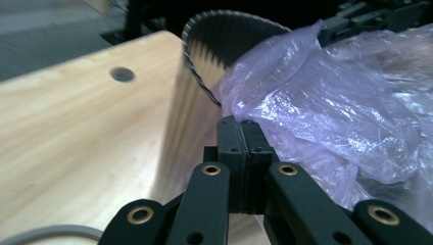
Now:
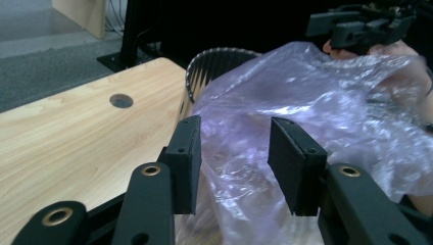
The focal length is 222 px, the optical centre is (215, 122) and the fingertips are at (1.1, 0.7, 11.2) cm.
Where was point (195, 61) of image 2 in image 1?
[191, 28]
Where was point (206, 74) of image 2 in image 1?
[206, 42]
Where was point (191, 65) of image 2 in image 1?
[187, 32]
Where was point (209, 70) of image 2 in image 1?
[209, 38]
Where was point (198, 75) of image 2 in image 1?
[196, 43]
